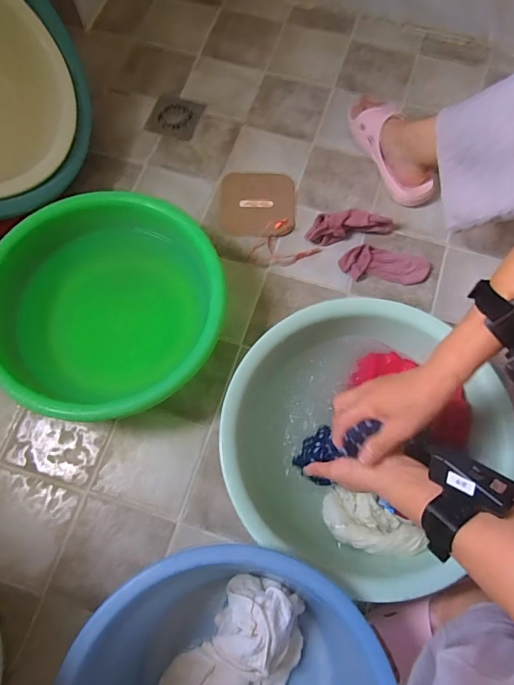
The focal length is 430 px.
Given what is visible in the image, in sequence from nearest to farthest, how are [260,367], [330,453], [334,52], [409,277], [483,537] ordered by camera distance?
[483,537] < [330,453] < [260,367] < [409,277] < [334,52]

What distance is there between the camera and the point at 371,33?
3.286 ft

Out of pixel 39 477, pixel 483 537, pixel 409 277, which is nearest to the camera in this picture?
pixel 483 537

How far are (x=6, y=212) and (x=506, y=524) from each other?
0.796 metres

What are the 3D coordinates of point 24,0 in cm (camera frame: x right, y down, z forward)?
(-38.2, -56.1, 77.2)

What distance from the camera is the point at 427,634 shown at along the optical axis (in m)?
0.513

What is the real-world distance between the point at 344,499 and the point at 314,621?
0.181m

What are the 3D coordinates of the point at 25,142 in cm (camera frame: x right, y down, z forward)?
(-43.2, -37.0, 85.6)

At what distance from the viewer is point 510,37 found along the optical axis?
88.4 centimetres

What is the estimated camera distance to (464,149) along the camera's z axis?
25.28 inches

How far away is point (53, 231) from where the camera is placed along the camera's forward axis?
2.286ft

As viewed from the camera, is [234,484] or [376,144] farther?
[376,144]

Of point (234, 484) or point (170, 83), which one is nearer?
point (234, 484)

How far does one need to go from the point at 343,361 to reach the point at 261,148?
0.480 meters

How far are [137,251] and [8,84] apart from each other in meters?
0.379

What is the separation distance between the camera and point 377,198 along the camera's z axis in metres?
0.834

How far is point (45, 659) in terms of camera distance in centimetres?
58.4

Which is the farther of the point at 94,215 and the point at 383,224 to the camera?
the point at 383,224

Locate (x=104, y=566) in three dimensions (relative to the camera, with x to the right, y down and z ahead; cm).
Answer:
(-22.5, 34.0, 63.1)

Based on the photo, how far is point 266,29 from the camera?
3.309 feet

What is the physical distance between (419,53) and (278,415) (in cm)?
88.9

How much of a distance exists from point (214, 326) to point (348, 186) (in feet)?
1.396

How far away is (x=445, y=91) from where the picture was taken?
3.000 feet
